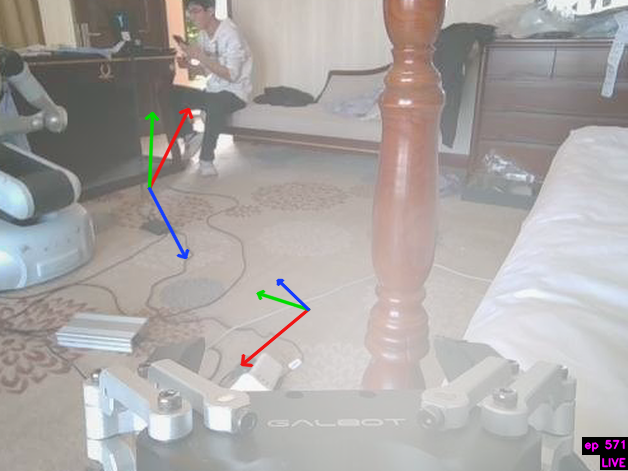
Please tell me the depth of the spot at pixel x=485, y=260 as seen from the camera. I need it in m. approximately 2.19 meters
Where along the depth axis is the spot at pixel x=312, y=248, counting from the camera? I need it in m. approximately 2.28 meters
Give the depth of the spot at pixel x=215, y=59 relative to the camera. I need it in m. approximately 3.52 meters
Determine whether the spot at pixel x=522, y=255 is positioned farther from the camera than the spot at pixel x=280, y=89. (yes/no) no
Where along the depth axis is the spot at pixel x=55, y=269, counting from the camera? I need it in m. approximately 1.91 meters
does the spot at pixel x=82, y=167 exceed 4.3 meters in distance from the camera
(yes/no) no
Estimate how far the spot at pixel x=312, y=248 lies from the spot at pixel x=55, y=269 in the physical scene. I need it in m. approximately 1.07 meters
